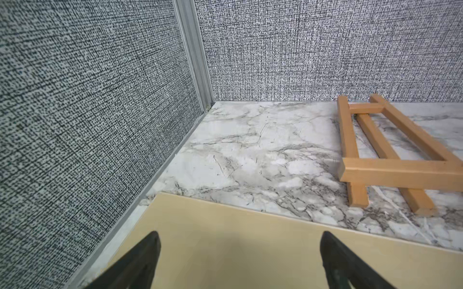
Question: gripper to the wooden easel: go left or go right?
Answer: right

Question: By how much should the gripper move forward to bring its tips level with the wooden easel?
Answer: roughly 4.0 inches

